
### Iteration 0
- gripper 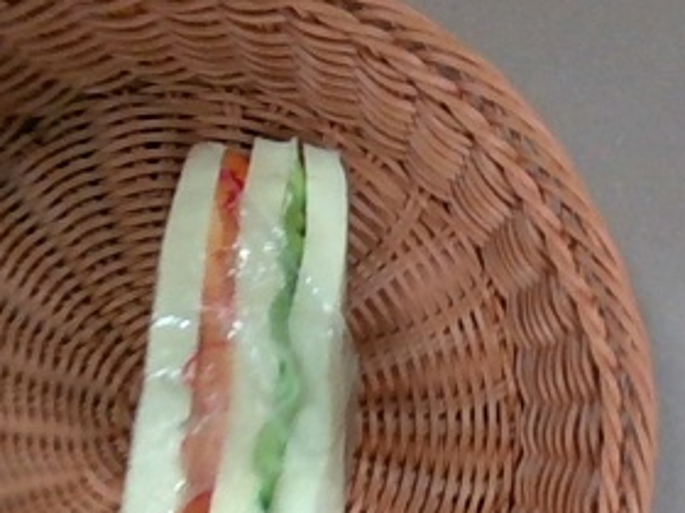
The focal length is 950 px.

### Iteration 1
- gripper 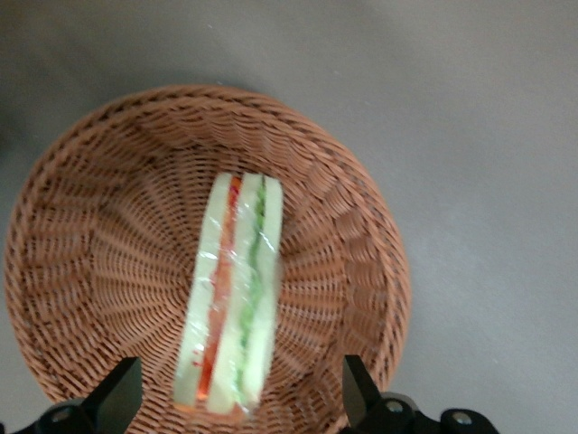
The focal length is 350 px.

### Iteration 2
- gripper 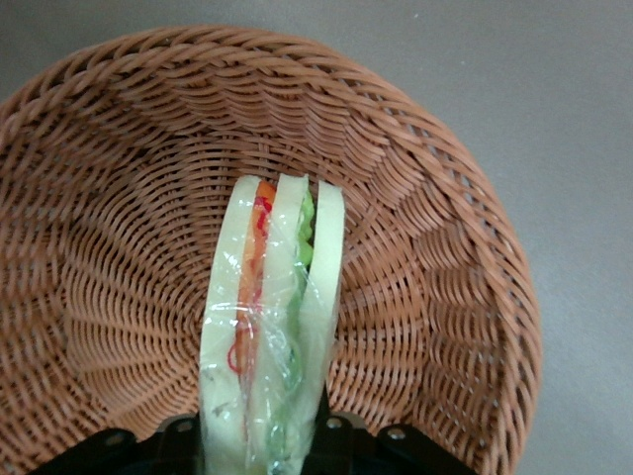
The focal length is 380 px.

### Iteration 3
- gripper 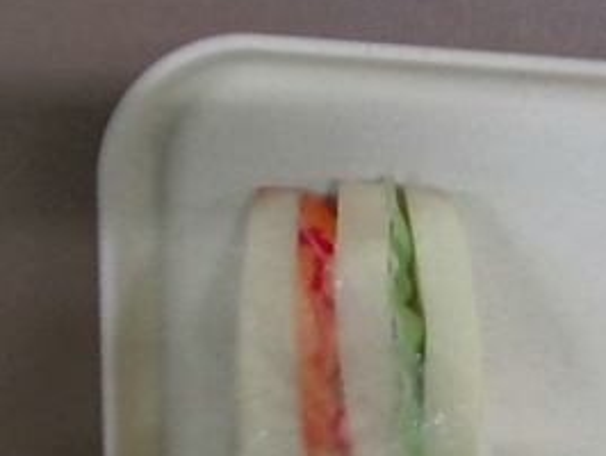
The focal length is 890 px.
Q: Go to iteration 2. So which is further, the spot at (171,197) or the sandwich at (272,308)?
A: Looks like the spot at (171,197).
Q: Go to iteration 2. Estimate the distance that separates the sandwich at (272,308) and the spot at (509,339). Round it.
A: My estimate is 4 inches.
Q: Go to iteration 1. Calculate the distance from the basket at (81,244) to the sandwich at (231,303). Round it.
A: 7 inches or so.
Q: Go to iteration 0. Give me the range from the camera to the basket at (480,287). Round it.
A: Roughly 12 inches from the viewpoint.
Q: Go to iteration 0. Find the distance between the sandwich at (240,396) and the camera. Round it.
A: 9 inches.
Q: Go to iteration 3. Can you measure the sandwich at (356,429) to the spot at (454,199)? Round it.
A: Looks like 3 inches.
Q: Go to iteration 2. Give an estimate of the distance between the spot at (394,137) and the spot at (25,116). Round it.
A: It's about 6 inches.
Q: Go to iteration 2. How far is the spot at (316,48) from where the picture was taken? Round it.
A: 6 inches or so.
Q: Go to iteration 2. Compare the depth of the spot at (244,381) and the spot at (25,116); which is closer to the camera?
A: Looks like the spot at (244,381).
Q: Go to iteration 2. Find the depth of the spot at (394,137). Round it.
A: About 6 inches from the camera.
